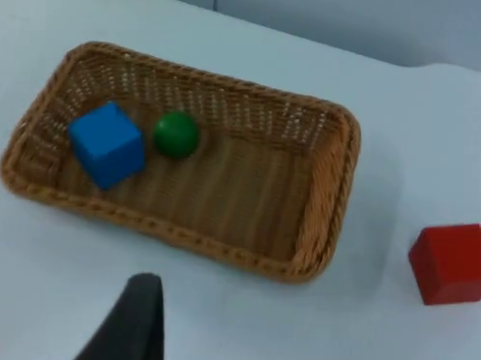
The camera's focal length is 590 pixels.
[request] Teleop here, how wide is the ball so I can set the jaws?
[reply] Around 0.044 m.
[request] Estimate the actual length of the basket.
[reply] Around 0.291 m.
[request] For a two-finger grasp, how wide is the blue cube at (107, 144)?
[reply] Around 0.064 m.
[request] Depth reading at the ball?
[reply] Around 0.544 m.
